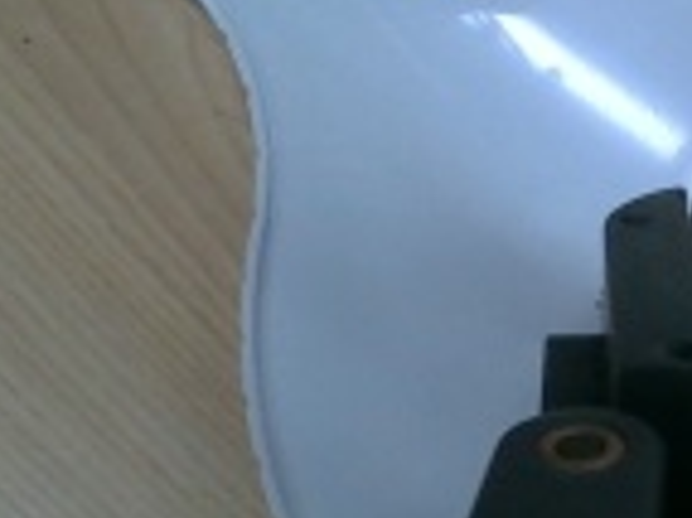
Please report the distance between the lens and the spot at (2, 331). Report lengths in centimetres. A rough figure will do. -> 21 centimetres
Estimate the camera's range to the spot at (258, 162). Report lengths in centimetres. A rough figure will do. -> 20 centimetres
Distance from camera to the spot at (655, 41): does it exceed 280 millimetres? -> no
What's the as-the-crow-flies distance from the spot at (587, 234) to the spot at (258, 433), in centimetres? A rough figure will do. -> 6 centimetres
